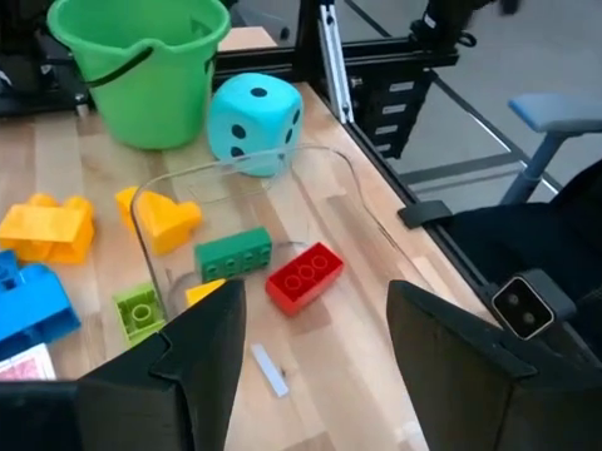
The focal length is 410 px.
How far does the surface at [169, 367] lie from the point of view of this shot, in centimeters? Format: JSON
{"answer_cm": 6.0}
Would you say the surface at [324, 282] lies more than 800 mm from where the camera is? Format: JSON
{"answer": false}
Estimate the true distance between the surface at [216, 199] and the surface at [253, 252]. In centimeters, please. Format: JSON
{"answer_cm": 10.6}
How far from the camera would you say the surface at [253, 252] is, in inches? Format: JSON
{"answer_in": 13.5}
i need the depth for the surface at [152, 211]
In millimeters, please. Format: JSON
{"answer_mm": 357}
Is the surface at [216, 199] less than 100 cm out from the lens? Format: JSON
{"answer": true}
